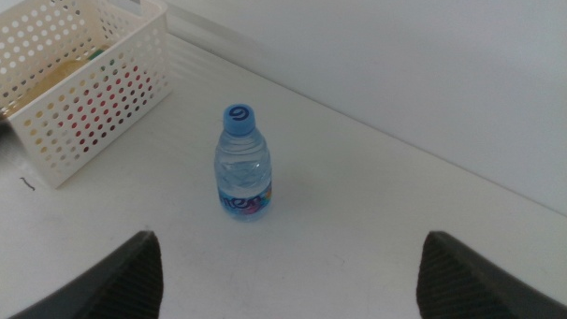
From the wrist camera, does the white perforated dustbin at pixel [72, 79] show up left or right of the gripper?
left
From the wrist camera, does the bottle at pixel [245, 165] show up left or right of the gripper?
left
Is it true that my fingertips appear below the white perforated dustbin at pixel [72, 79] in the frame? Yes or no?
Yes.
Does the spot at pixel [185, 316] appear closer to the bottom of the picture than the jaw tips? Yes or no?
Yes.
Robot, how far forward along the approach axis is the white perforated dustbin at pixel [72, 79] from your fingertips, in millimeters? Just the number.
376
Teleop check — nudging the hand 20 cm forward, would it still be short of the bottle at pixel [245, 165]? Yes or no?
Yes.
